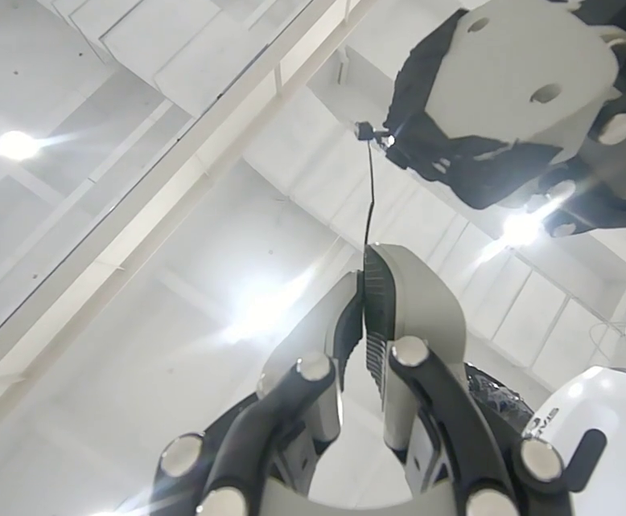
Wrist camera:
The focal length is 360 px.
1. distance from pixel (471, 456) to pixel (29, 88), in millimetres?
4431 mm
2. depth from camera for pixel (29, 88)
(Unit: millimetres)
3487 mm
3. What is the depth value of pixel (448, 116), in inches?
5 in
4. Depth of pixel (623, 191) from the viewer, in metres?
0.14 m
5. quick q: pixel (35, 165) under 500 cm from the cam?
yes
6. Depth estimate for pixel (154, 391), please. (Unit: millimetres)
3179 mm
